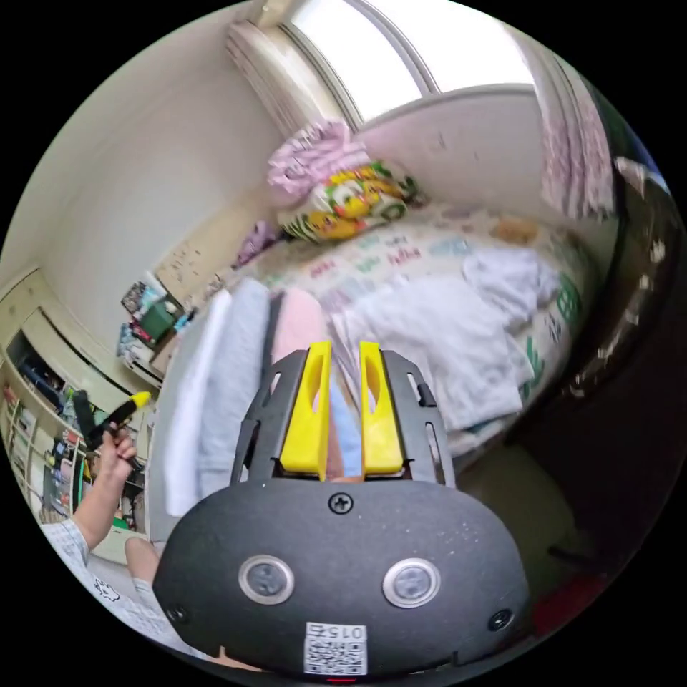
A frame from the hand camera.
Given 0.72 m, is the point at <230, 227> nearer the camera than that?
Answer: No.
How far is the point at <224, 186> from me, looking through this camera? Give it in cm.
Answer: 148.8 cm.
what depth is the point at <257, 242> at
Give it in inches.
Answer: 69.2 in.
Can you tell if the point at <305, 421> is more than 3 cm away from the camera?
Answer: Yes.
